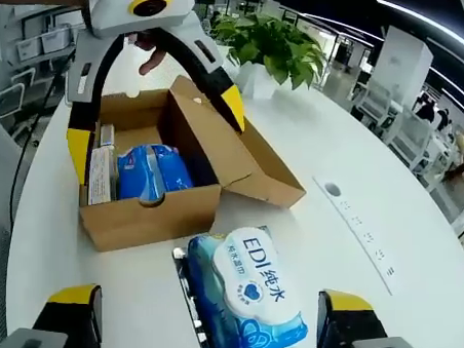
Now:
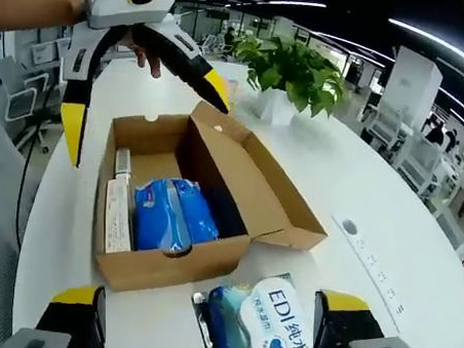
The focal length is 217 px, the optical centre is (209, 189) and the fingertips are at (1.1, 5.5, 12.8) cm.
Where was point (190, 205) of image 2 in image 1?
[168, 166]
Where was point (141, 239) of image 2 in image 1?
[122, 196]
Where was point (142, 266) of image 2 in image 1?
[121, 217]
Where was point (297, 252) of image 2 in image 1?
[276, 209]
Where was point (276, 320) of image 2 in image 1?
[251, 266]
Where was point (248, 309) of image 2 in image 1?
[222, 254]
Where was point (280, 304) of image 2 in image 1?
[255, 251]
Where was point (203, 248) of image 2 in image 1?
[176, 196]
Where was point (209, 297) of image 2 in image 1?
[188, 250]
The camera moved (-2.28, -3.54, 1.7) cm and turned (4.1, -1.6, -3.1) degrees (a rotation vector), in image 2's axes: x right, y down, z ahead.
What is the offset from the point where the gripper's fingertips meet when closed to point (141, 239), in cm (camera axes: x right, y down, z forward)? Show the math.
Match in image 1: (122, 196)
Lens distortion: too large to triangulate
Depth ≈ 23.8 cm
Right of the camera ≈ -7.9 cm
Down from the camera ≈ 5.8 cm
From the fingertips = (right, down, depth) − fingertips = (-7.9, 5.8, 23.8) − (1.1, 5.5, 12.8) = (-9.0, 0.3, 11.0) cm
Between the fingers? no
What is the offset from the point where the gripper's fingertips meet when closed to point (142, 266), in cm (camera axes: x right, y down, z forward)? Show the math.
Match in image 1: (121, 217)
Lens distortion: too large to triangulate
Depth ≈ 19.4 cm
Right of the camera ≈ -6.5 cm
Down from the camera ≈ 7.4 cm
From the fingertips = (right, down, depth) − fingertips = (-6.5, 7.4, 19.4) − (1.1, 5.5, 12.8) = (-7.6, 1.9, 6.6) cm
Between the fingers? no
